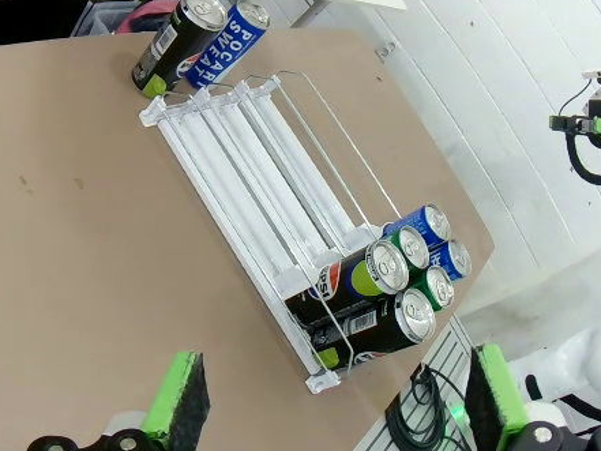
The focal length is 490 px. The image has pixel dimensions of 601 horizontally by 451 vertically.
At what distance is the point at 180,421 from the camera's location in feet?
0.358

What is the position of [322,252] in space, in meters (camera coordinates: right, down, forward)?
(0.028, 0.035, 0.638)

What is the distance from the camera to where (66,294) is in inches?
15.72

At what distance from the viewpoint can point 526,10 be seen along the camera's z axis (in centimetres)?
166.6

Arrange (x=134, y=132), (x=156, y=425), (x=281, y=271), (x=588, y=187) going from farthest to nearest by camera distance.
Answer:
(x=588, y=187) → (x=281, y=271) → (x=134, y=132) → (x=156, y=425)

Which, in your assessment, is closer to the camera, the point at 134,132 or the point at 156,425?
the point at 156,425

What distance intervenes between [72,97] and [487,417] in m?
0.512

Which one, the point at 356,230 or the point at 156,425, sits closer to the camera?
the point at 156,425

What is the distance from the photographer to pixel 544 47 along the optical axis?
1.676m

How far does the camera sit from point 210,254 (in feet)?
1.733

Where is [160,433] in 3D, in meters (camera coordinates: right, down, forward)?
(-0.030, 0.046, 0.099)

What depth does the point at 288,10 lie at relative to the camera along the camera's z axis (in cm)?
222.0

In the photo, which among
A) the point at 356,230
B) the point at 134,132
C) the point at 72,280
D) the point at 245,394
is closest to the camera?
the point at 72,280

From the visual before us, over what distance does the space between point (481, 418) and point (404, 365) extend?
22.90 inches

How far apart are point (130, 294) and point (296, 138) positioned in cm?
36.0

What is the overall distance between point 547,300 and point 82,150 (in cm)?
201.7

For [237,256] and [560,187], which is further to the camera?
[560,187]

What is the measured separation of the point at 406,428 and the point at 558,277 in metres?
1.416

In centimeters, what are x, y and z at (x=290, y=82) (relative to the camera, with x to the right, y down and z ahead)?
(-1.4, -23.2, 78.1)

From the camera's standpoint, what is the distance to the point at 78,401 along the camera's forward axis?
1.207 feet

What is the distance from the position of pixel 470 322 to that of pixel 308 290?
1.920 meters

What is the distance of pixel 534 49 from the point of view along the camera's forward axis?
5.587 ft

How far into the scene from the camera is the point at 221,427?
448 millimetres
